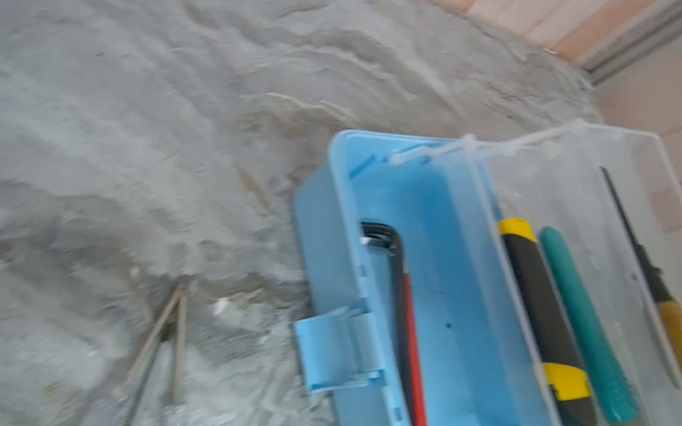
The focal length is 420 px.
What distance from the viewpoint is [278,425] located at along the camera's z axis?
0.890ft

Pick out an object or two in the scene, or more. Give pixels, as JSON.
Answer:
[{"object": "tool kit", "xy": [461, 271]}]

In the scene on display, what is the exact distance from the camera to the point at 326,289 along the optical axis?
0.992ft

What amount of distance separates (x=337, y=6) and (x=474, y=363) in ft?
1.166

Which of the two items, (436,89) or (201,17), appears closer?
(201,17)

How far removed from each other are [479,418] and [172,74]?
0.367 m

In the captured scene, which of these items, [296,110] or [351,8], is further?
[351,8]

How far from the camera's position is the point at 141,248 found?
259 mm

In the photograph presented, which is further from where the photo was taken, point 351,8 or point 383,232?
point 351,8

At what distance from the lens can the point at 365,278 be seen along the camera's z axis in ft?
0.875

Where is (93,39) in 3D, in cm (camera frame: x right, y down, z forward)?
(-18.4, -12.1, 29.3)

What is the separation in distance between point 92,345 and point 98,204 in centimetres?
8.7

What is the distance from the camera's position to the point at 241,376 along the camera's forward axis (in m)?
0.268

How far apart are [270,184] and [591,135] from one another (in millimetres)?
244

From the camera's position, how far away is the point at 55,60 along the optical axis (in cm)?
26.9

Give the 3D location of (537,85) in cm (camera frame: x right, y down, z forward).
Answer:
(25.3, -15.7, 66.8)

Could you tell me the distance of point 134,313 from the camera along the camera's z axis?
0.241 m

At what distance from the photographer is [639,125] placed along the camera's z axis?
0.778m
